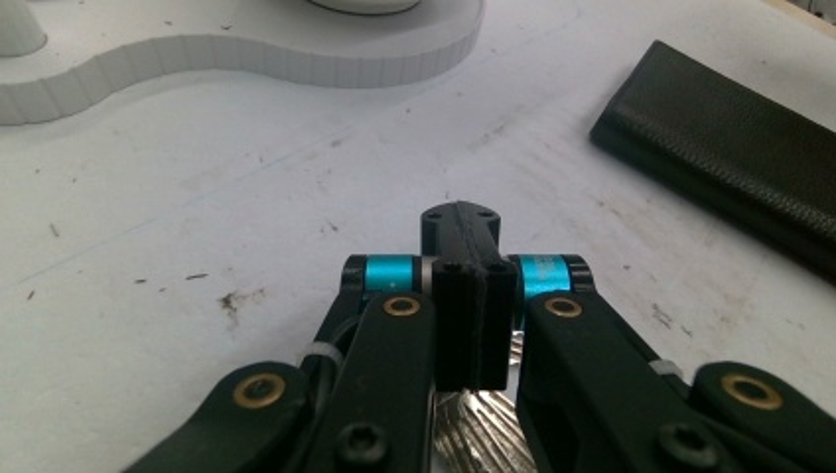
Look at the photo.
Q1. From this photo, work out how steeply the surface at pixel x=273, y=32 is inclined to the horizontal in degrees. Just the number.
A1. 1

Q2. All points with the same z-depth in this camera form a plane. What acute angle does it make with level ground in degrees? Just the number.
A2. 37

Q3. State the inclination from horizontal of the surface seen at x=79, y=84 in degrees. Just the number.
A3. 72

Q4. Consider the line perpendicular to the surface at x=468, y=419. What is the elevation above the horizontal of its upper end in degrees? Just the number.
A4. 85

